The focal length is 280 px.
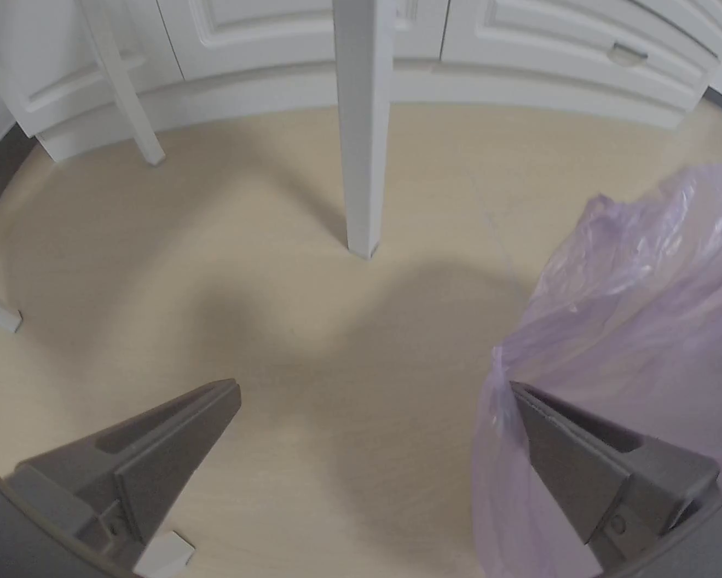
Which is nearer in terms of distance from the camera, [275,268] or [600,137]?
[275,268]

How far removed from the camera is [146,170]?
14.07 inches

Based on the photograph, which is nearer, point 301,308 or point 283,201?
point 301,308

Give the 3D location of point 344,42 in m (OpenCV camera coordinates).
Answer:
(-0.009, -0.122, 0.110)

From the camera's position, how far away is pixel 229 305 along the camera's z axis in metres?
0.266

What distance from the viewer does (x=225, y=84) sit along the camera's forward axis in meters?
0.351

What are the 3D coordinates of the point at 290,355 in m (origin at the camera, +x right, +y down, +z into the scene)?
(-0.061, 0.059, 0.246)

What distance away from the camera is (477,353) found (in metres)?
0.248

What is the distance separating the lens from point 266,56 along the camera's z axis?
314 millimetres

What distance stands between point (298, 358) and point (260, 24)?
0.426 meters

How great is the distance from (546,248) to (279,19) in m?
0.460

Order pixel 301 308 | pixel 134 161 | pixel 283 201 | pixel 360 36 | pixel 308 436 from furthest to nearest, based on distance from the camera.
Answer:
pixel 134 161
pixel 283 201
pixel 301 308
pixel 308 436
pixel 360 36

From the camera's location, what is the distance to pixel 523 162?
360mm

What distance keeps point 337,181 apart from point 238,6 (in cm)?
28.3

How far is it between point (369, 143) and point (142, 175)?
0.405m

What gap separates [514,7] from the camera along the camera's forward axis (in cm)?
25.9

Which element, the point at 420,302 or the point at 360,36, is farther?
the point at 420,302

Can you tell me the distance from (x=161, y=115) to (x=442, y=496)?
642mm

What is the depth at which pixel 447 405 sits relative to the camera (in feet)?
0.752

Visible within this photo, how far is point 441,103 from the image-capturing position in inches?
16.79

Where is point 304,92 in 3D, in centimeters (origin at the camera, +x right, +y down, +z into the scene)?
(-9.4, -31.5, 38.8)

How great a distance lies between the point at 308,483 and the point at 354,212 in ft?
0.733

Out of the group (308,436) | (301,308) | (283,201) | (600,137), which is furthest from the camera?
(600,137)
